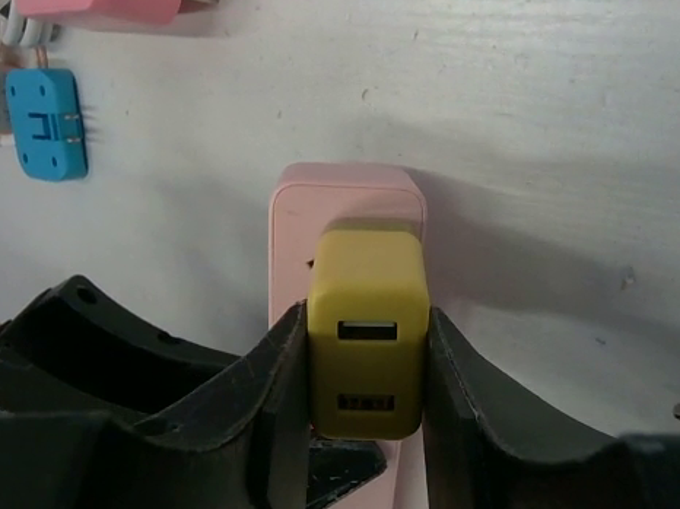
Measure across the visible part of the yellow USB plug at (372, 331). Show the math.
Physical size ~ 2.5 cm
Endpoints: (308, 331), (426, 331)
Apparent size = 426 - 308 = 118 px
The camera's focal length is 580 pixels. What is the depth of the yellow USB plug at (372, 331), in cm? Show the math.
Distance = focal length * physical size / apparent size = 580 * 2.5 / 118 = 12.3 cm
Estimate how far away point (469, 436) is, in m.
0.070
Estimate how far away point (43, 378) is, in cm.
16.2
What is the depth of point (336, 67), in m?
0.199
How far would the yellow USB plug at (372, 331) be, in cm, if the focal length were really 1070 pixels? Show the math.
Distance = focal length * physical size / apparent size = 1070 * 2.5 / 118 = 22.7 cm
